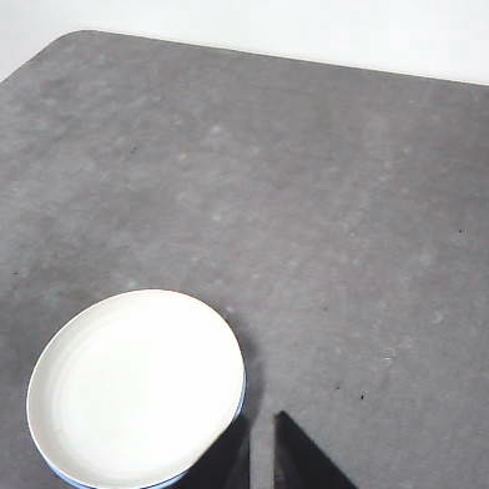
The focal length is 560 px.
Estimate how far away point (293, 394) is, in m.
0.53
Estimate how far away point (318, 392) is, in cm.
52.6
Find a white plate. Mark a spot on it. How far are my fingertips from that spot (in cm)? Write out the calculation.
Where the fingertips would meet: pixel (264, 432), depth ~ 12.3 cm
White plate: pixel (137, 386), depth ~ 55.0 cm
Forward = object depth - fingertip depth = 55.0 - 12.3 = 42.7 cm
Right of the fingertips ~ -12.0 cm
Down from the fingertips ~ 5.7 cm
Total distance = sqrt(forward**2 + right**2 + down**2) = sqrt(42.7**2 + (-12.0)**2 + 5.7**2) = 44.7 cm
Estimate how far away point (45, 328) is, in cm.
61.3
